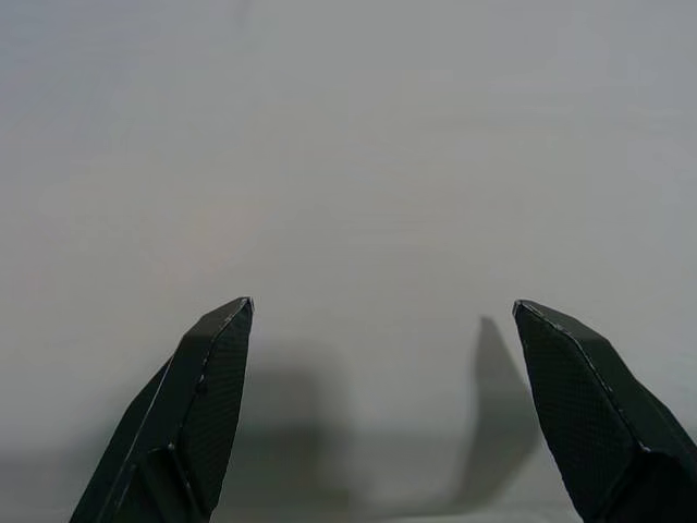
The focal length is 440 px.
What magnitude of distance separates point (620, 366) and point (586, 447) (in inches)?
0.60

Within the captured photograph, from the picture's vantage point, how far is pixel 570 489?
86 millimetres

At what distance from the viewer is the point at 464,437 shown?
0.346ft

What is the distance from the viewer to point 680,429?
67mm

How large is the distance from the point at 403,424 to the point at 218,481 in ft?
0.152

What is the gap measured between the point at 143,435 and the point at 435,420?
0.222 feet

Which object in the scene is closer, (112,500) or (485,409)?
(112,500)

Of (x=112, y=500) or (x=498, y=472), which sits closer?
(x=112, y=500)

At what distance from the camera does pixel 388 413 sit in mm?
108

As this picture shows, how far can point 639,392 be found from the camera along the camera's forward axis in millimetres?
72

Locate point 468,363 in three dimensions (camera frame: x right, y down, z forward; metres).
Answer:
(0.030, 0.027, 0.111)

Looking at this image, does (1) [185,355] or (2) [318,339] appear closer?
(1) [185,355]

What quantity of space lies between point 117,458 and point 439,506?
0.073 metres

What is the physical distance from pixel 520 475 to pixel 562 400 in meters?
0.029

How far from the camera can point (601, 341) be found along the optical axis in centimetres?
8.1

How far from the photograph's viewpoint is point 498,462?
0.103 metres

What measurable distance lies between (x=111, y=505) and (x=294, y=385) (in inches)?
2.13

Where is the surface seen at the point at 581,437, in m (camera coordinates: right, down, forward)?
(0.041, 0.032, 0.078)

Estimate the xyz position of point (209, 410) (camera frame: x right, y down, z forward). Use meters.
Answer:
(-0.024, 0.027, 0.077)

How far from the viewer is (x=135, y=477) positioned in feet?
0.203

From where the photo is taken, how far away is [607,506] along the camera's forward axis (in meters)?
0.070
